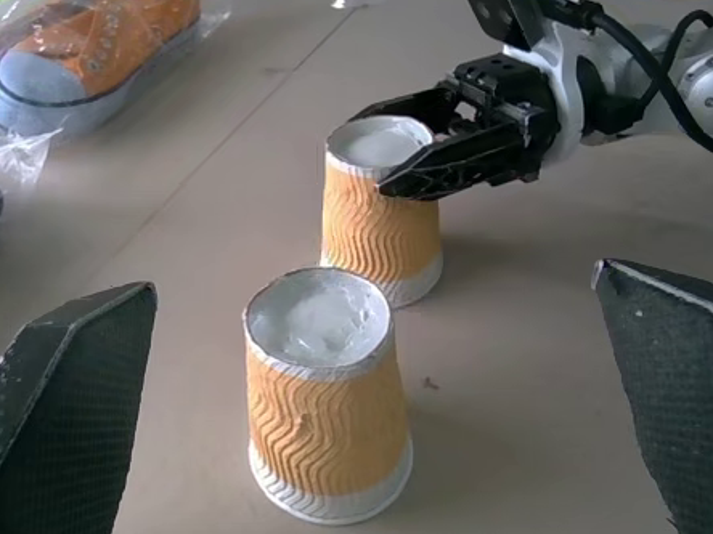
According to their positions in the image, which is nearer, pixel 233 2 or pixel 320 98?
pixel 320 98

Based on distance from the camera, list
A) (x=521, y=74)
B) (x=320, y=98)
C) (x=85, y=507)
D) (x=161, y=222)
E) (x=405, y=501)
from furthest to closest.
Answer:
(x=320, y=98) > (x=161, y=222) > (x=521, y=74) > (x=405, y=501) > (x=85, y=507)

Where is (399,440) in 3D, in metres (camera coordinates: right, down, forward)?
(0.017, 0.071, 0.262)

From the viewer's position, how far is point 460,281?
0.36 meters

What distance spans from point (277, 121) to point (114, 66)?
0.477 feet

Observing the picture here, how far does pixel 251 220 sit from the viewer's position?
41.2cm

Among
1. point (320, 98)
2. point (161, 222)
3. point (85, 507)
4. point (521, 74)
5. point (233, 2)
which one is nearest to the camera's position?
point (85, 507)

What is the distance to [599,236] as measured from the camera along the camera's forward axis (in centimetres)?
38.2

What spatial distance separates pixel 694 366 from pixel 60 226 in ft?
1.35

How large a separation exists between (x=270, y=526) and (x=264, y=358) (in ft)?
0.26

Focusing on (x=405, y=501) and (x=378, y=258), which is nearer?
(x=405, y=501)

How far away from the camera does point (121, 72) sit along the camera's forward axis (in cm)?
52.3

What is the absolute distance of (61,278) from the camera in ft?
1.23

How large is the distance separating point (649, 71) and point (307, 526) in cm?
26.0

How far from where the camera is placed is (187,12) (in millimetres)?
609

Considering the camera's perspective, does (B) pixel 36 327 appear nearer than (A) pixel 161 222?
Yes

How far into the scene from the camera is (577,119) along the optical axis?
321mm

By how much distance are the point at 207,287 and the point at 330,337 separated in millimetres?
154

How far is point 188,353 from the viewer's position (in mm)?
325

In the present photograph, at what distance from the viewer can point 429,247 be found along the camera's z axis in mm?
346

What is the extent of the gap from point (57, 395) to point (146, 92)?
1.779 ft

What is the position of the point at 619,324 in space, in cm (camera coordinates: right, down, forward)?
(3.9, 0.9, 9.7)

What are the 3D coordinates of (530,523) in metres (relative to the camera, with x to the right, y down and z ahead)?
(0.068, 0.101, 0.255)
